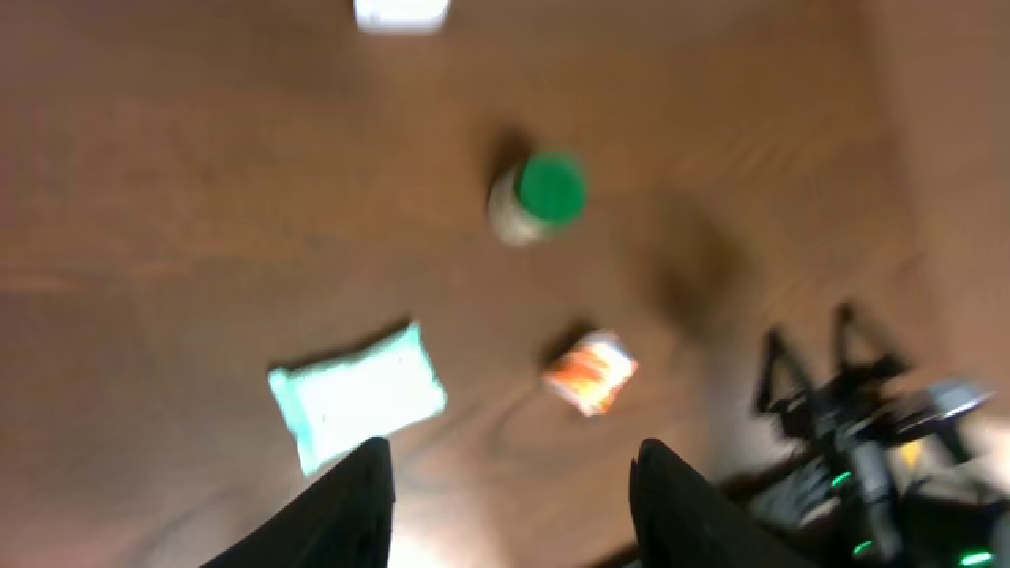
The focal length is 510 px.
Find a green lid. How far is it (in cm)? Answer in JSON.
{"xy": [553, 182], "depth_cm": 46.0}
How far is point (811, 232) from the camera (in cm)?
71.3
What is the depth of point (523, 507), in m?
0.507
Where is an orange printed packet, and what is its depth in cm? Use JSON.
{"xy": [591, 373], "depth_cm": 50.2}
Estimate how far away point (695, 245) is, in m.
0.625
